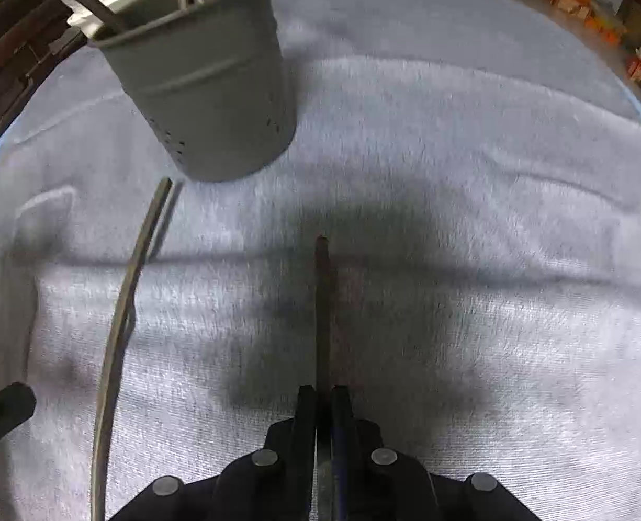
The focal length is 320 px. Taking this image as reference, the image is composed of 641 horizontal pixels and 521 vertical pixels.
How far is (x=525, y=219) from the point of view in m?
0.150

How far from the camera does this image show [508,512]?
0.044m

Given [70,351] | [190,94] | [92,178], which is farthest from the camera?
[92,178]

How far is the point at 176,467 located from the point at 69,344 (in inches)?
3.77

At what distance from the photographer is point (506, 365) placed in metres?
0.121

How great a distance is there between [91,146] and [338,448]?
0.886ft

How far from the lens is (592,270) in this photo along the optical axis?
13.5cm

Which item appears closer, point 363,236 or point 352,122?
point 363,236

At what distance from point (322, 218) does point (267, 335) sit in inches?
2.40

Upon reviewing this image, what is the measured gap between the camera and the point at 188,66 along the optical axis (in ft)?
0.324

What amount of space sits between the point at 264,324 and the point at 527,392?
125 mm

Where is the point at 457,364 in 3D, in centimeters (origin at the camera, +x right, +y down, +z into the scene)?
(5.9, 4.3, 12.4)

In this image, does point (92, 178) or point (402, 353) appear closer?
point (402, 353)

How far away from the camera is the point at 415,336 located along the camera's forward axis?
0.428ft

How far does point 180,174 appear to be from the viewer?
174mm

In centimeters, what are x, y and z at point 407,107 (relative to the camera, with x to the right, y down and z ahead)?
(5.5, -10.0, 18.5)

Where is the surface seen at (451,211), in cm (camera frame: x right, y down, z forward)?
(6.6, -2.6, 15.3)

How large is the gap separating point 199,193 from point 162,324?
73mm

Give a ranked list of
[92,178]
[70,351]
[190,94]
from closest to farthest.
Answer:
1. [190,94]
2. [70,351]
3. [92,178]

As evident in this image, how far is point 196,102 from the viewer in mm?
116

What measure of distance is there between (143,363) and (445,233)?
0.160 meters

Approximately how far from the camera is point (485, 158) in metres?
0.167
